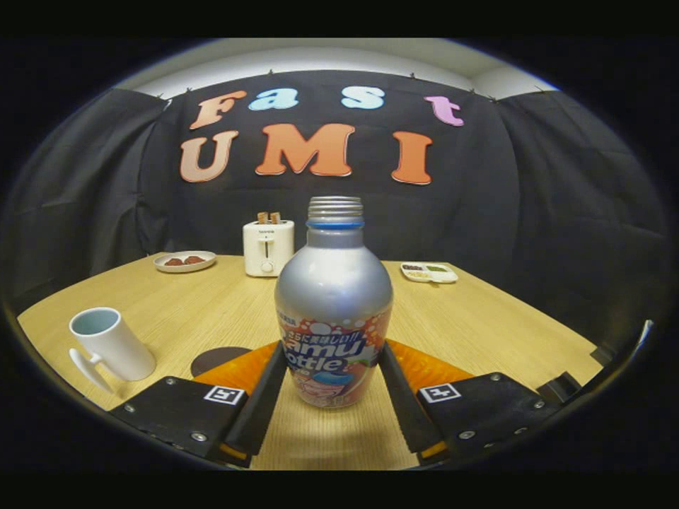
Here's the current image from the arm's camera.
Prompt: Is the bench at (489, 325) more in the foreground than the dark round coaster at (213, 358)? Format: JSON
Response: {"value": false}

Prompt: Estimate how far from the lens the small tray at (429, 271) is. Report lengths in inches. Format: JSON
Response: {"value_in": 26.4}

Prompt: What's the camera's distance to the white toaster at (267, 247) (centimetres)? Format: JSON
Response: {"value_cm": 59.1}

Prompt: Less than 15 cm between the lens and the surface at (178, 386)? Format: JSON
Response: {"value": true}

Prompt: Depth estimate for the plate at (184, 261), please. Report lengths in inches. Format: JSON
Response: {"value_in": 25.4}

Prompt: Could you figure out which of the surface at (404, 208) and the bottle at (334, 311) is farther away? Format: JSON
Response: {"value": "surface at (404, 208)"}

